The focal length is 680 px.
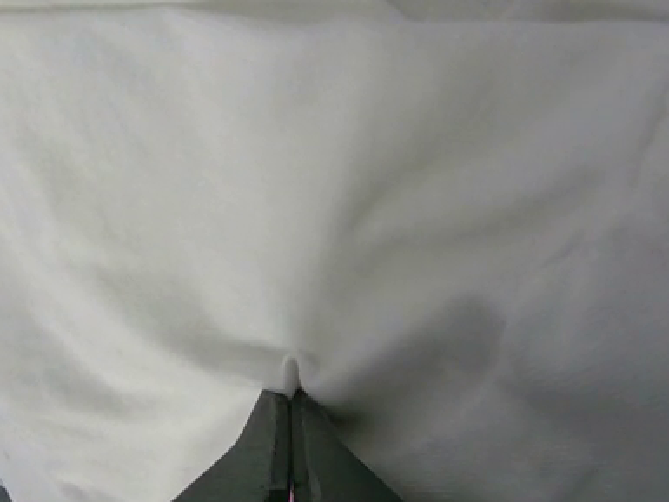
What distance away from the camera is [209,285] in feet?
0.46

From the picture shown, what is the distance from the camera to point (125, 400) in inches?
6.70

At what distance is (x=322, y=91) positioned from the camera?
0.11 meters

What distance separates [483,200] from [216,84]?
5.0 cm

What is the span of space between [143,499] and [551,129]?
147 mm

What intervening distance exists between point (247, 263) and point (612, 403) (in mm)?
70

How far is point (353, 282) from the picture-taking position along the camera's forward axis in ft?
0.41

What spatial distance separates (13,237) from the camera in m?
0.17

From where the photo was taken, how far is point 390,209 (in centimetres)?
11.8

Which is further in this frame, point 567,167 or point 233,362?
point 233,362

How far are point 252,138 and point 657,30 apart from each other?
0.207ft

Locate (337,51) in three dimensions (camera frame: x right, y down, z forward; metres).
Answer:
(0.000, -0.030, 0.106)

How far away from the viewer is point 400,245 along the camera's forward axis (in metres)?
0.12

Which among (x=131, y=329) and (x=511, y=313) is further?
(x=131, y=329)

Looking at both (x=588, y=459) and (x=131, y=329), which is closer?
(x=588, y=459)

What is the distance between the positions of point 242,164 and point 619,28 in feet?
0.21

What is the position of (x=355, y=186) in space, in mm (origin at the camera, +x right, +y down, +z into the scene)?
(3, -11, 117)

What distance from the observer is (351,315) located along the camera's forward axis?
130mm

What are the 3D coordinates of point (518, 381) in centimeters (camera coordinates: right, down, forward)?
(3.2, 2.3, 12.1)

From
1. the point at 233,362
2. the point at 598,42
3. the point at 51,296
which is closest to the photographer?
the point at 598,42

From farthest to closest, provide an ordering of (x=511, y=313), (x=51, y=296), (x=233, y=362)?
1. (x=51, y=296)
2. (x=233, y=362)
3. (x=511, y=313)

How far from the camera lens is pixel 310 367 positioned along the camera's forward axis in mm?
138

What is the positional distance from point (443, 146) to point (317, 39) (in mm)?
26
